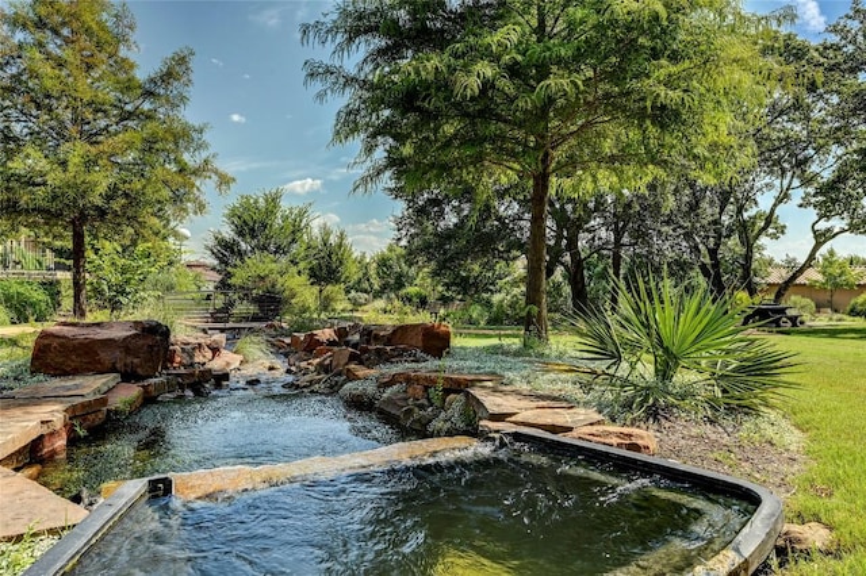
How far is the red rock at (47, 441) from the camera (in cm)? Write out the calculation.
Edge pixels: (30, 452), (68, 437)
True size: about 33.3 cm
Size in pixels = sqrt((68 - 30)^2 + (452 - 437)^2) = 41 px
Focal length: about 530 px
Distance from the camera = focal length * true size / size in pixels = 530 * 33.3 / 41 = 430.5 cm
